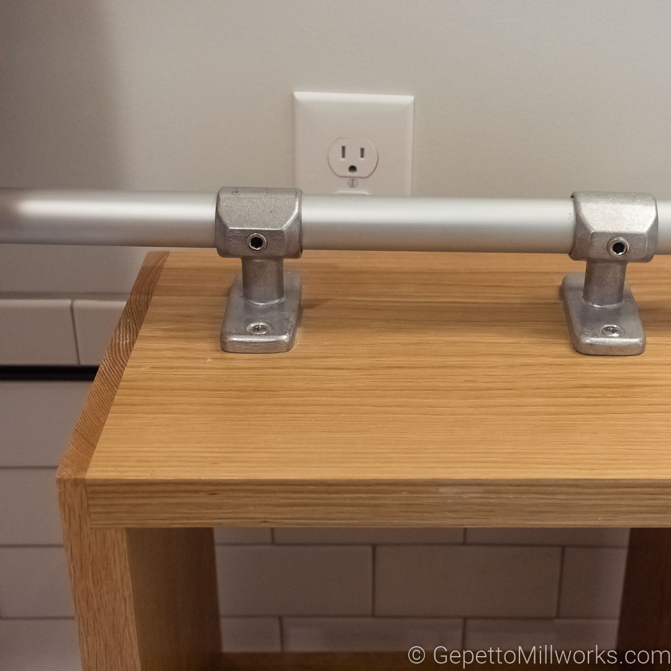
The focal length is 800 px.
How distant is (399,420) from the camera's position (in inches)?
17.0

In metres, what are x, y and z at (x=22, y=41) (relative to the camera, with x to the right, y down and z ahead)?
(-0.24, -0.22, 0.61)

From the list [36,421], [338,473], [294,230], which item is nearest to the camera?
[338,473]

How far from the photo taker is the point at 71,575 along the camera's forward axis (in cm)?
42

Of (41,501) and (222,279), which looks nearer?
(222,279)

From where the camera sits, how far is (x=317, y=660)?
30.6 inches

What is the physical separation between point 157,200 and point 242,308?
9 cm

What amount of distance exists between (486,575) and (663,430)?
1.53 feet

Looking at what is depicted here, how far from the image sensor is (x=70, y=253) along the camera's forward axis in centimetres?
70

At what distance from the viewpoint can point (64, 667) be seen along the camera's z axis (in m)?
0.90

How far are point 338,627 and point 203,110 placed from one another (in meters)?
0.56

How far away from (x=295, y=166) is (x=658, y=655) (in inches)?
20.1

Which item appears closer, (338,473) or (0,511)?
(338,473)

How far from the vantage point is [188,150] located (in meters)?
0.64

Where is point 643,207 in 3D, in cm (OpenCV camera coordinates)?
(19, -8, 49)

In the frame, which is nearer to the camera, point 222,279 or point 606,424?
point 606,424

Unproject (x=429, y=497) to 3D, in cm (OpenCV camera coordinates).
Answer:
(5, 8, 39)

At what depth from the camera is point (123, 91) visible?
62cm

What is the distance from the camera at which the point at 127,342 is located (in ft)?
1.69

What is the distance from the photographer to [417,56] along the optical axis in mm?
609

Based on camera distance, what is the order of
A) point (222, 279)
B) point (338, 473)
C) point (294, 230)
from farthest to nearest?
point (222, 279) → point (294, 230) → point (338, 473)

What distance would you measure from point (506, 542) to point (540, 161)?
0.40 m

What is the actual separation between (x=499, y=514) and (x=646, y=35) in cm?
40
